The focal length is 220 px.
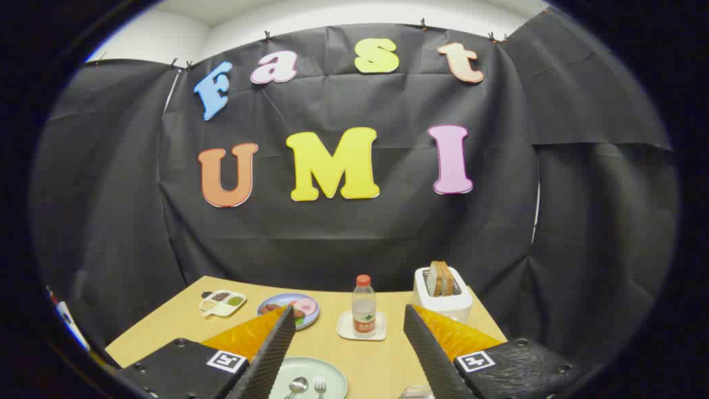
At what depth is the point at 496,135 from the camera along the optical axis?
2.269 feet

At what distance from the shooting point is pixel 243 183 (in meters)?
0.82

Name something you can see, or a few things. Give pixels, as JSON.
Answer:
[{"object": "plate", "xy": [335, 379]}, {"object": "spoon", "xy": [295, 388]}]

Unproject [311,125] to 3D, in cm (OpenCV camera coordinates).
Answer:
(-16.1, -32.8, 78.7)

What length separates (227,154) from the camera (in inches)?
32.54

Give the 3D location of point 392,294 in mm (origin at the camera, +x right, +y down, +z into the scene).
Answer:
(135, 381, 699)

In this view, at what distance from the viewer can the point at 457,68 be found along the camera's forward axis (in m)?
0.70

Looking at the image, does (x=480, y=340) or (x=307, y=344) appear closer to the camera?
(x=480, y=340)

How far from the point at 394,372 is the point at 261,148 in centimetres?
95.5

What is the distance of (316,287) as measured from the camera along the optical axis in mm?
827

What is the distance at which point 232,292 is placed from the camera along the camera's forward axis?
653 millimetres

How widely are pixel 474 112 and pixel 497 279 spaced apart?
2.554ft

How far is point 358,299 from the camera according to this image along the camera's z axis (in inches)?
17.31

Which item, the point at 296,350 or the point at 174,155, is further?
the point at 174,155

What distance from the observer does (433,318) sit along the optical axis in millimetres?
114

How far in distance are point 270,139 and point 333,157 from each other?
284mm

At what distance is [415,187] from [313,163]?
1.256 ft
